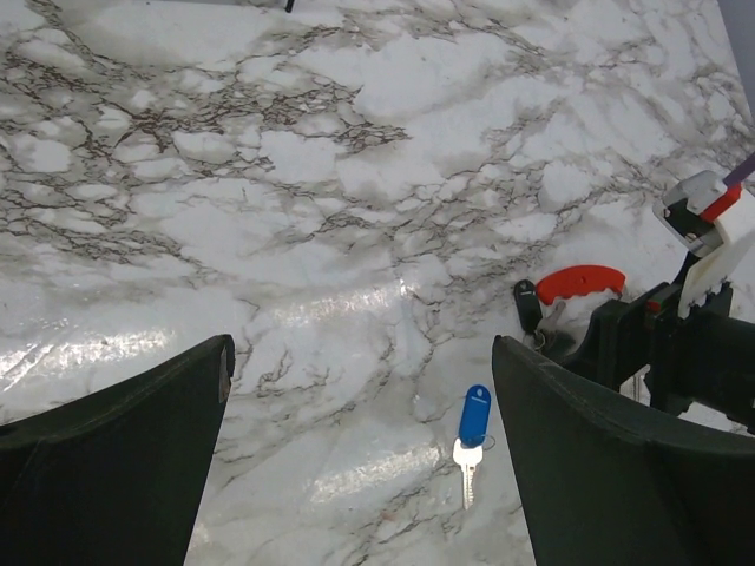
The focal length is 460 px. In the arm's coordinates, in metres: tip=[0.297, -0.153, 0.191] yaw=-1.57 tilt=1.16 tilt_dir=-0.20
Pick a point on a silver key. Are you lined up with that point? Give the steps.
Silver key: pixel (467, 459)
Going straight down, the gripper lands at: (261, 375)
Offset right in the picture ≈ 0.160 m
Offset up in the picture ≈ -0.060 m
Picture right, in the arm's axes = (cos(yaw), sin(yaw)) = (cos(-1.57), sin(-1.57)) = (0.001, -1.000)
Picture up, in the arm's axes = (-sin(yaw), cos(yaw)) = (1.000, 0.001)
Move = offset right × picture right + offset up × picture up = 0.160 × (0.001, -1.000) + (-0.060) × (1.000, 0.001) = (-0.060, -0.160) m
Target = tip + move = (0.297, -0.153) + (-0.060, -0.160) = (0.237, -0.313) m
Distance to move = √((-0.060)² + (-0.160)²) = 0.171 m
Lined up (within 0.02 m)? 0.171 ≥ 0.02, so no
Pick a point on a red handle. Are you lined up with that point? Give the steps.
Red handle: pixel (580, 280)
Going straight down, the gripper lands at: (261, 375)
Offset right in the picture ≈ 0.291 m
Offset up in the picture ≈ 0.095 m
Picture right, in the arm's axes = (cos(yaw), sin(yaw)) = (cos(-1.57), sin(-1.57)) = (0.001, -1.000)
Picture up, in the arm's axes = (-sin(yaw), cos(yaw)) = (1.000, 0.001)
Move = offset right × picture right + offset up × picture up = 0.291 × (0.001, -1.000) + 0.095 × (1.000, 0.001) = (0.095, -0.291) m
Target = tip + move = (0.297, -0.153) + (0.095, -0.291) = (0.392, -0.444) m
Distance to move = √(0.095² + (-0.291)²) = 0.306 m
Lined up (within 0.02 m)? 0.306 ≥ 0.02, so no
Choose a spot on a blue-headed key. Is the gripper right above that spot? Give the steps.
Blue-headed key: pixel (473, 427)
Going straight down, the gripper lands at: (261, 375)
Offset right in the picture ≈ 0.164 m
Offset up in the picture ≈ -0.036 m
Picture right, in the arm's axes = (cos(yaw), sin(yaw)) = (cos(-1.57), sin(-1.57)) = (0.001, -1.000)
Picture up, in the arm's axes = (-sin(yaw), cos(yaw)) = (1.000, 0.001)
Move = offset right × picture right + offset up × picture up = 0.164 × (0.001, -1.000) + (-0.036) × (1.000, 0.001) = (-0.036, -0.164) m
Target = tip + move = (0.297, -0.153) + (-0.036, -0.164) = (0.261, -0.317) m
Distance to move = √((-0.036)² + (-0.164)²) = 0.168 m
Lined up (within 0.02 m)? 0.168 ≥ 0.02, so no
